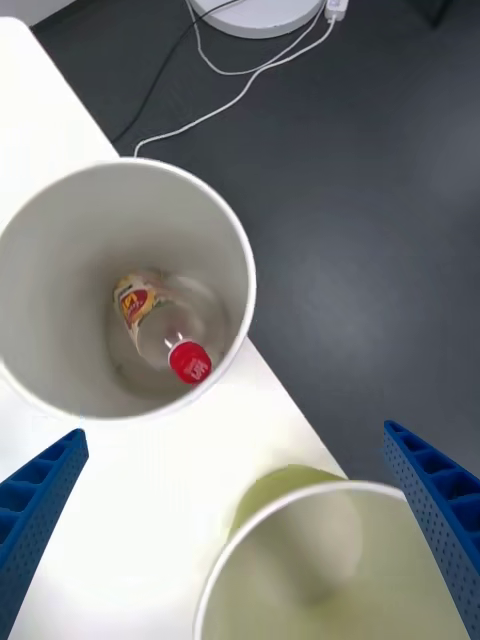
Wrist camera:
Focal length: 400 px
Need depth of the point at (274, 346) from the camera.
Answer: approx. 1.22 m
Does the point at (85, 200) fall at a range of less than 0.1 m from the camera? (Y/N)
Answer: N
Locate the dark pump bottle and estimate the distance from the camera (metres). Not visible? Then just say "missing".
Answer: missing
